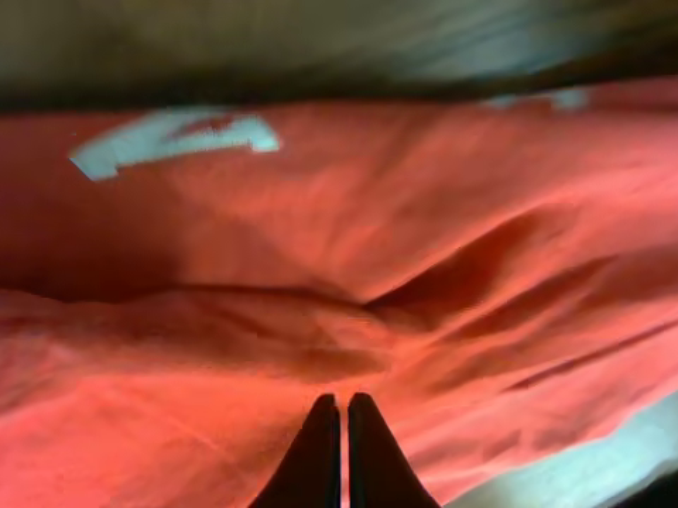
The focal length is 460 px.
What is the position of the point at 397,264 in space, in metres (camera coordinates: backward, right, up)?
(-0.139, 0.018, -0.003)

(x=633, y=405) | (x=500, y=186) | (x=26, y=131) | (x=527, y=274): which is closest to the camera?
(x=26, y=131)

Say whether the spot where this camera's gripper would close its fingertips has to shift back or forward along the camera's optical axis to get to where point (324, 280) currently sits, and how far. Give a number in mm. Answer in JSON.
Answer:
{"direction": "forward", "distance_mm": 43}

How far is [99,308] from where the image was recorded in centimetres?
11.9

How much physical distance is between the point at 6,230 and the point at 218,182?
5.1 centimetres

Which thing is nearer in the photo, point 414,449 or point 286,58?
point 286,58

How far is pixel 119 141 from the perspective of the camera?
0.351ft

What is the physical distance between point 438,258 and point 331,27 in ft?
0.242

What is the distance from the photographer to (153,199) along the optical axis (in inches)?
4.56

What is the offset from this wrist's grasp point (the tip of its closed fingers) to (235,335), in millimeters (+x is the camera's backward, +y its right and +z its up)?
(-37, -31, 11)

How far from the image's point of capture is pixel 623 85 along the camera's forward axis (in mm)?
137

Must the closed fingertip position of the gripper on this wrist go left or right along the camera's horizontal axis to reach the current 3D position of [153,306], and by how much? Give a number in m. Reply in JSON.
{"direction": "left", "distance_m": 0.051}

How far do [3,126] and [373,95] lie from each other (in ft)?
0.293

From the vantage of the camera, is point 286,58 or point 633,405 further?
point 633,405

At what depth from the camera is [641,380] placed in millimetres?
222

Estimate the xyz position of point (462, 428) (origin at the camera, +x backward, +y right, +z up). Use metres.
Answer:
(-0.202, 0.055, -0.078)

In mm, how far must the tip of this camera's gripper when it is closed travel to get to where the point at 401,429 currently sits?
95

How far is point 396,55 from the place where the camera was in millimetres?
126

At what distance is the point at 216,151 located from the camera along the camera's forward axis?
0.112 m

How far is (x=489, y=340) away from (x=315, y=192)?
88 millimetres

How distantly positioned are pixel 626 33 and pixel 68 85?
16.3cm

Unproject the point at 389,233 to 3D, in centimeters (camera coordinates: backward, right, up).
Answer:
(-13.4, 1.5, 0.6)

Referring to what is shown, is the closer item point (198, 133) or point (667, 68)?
point (198, 133)

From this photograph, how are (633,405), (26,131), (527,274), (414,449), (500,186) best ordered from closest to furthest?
1. (26,131)
2. (500,186)
3. (527,274)
4. (414,449)
5. (633,405)

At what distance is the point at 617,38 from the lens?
0.144 m

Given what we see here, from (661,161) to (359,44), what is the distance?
10.2 cm

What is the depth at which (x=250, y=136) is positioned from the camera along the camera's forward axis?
4.45 inches
